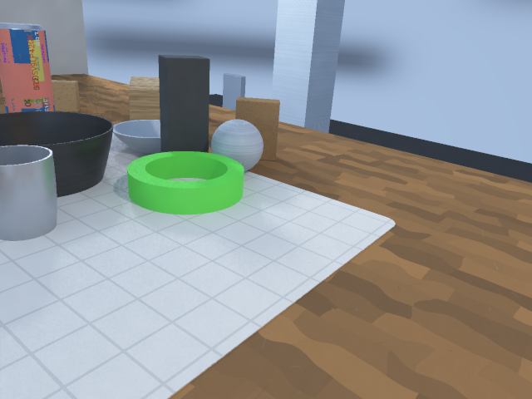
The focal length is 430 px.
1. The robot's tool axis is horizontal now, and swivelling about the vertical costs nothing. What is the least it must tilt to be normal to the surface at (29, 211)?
4°
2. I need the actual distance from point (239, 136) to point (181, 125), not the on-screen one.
6.4 centimetres
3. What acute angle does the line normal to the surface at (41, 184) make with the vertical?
89°
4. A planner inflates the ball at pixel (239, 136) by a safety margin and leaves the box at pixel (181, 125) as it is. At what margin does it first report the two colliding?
0.4 centimetres
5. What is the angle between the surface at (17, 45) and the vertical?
0°
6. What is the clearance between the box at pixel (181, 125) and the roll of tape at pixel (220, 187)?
0.9 centimetres
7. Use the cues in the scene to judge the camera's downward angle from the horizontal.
22°
